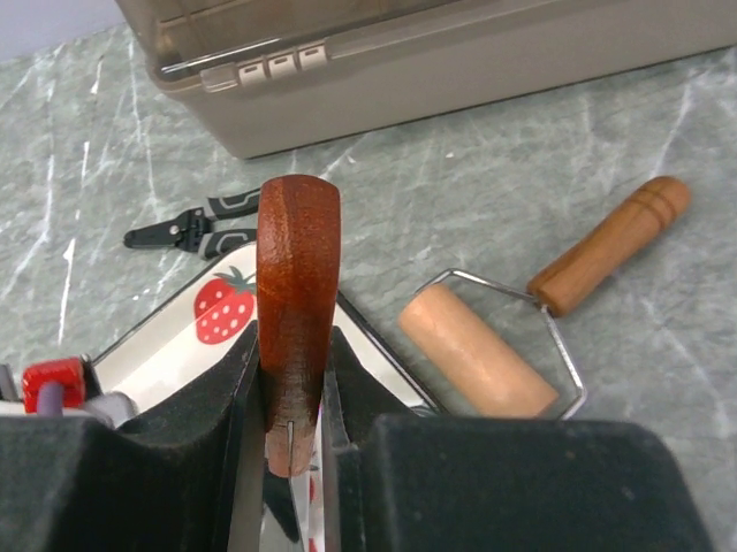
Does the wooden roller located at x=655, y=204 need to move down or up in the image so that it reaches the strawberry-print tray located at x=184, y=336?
down
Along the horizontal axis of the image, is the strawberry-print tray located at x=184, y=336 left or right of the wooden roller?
left
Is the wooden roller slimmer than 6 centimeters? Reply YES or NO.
YES
